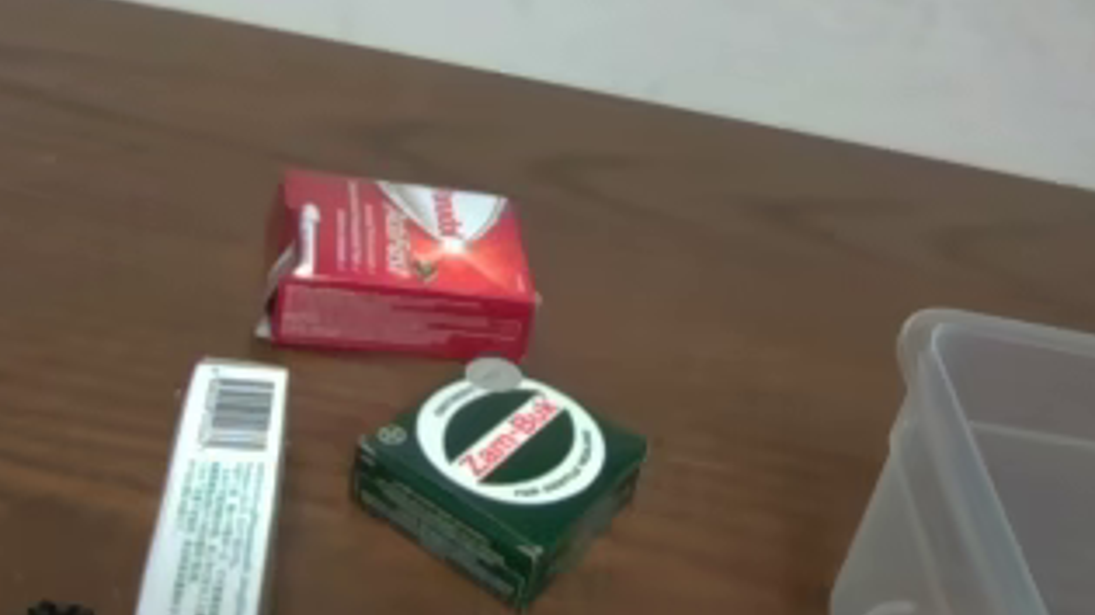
[request] Down or up: in the picture, where is the dark green box at (498, 474) compared with the red box at (398, 258)?
[reply] down
[request] Fingers open to 8 centimetres. Is the dark green box at (498, 474) narrow enough for them? Yes or no?
[reply] yes
[request] Quick check: is the red box at (398, 258) narrow enough for fingers that open to 6.3 centimetres? Yes or no?
[reply] no
